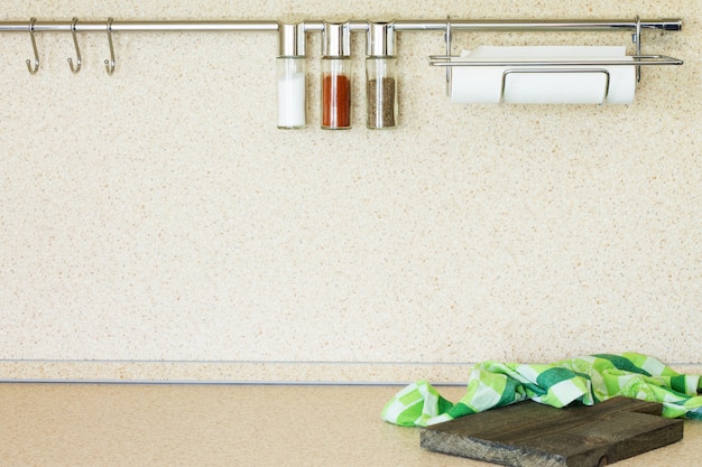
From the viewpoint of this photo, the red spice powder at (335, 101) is 2.122 m away.
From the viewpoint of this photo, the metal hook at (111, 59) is 2.171 m away.
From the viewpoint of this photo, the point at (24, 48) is 2.188 m away.
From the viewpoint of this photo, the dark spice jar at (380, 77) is 2.113 m away.
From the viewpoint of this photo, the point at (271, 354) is 2.201 m away.
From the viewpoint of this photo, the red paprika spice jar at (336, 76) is 2.125 m away.
